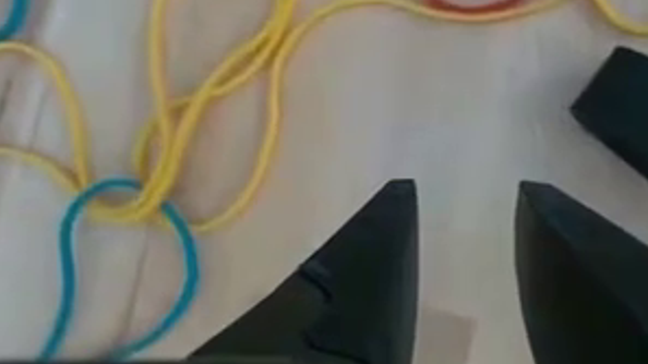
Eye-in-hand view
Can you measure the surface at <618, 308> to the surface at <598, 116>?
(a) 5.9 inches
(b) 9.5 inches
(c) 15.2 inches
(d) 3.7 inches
d
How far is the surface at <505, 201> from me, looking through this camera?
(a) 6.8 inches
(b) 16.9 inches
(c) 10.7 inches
a
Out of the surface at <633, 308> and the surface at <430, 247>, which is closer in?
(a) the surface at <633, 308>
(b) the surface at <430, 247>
a
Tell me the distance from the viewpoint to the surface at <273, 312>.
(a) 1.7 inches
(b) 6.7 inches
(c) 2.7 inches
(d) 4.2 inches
c
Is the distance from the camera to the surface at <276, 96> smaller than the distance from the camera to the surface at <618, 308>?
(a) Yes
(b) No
b
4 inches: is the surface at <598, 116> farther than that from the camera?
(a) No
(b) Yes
b
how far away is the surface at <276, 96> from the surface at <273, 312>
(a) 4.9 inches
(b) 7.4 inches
a
